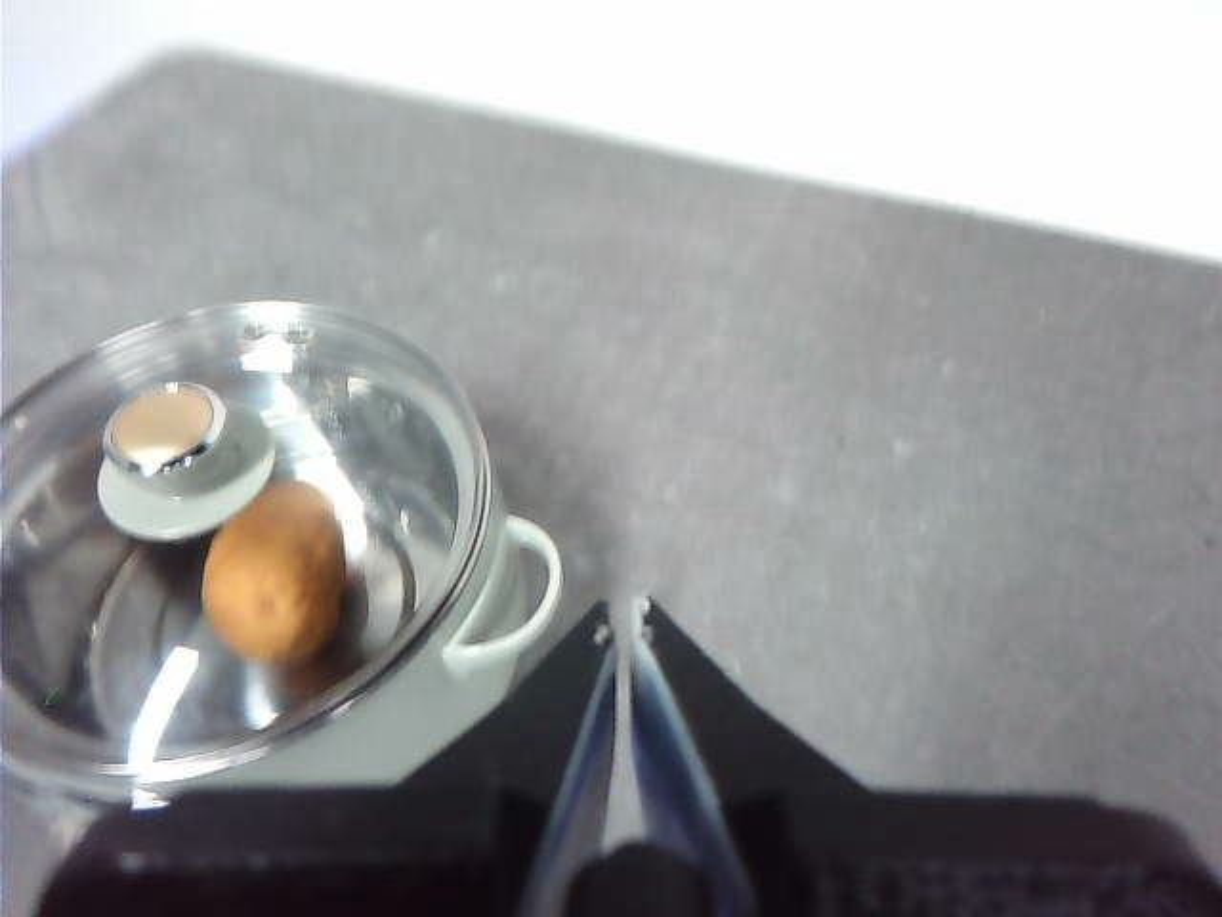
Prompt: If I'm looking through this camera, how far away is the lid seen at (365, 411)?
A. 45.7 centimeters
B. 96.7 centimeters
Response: A

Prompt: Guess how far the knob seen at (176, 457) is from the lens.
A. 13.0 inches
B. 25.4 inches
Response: A

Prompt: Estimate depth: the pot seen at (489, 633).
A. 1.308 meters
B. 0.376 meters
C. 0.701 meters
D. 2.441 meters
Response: B

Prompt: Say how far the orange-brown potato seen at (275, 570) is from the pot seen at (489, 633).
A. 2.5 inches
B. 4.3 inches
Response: B

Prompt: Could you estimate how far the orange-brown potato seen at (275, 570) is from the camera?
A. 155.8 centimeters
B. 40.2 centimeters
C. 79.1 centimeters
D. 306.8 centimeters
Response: B

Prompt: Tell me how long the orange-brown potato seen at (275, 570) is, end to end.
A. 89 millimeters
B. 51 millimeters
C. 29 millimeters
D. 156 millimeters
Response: A

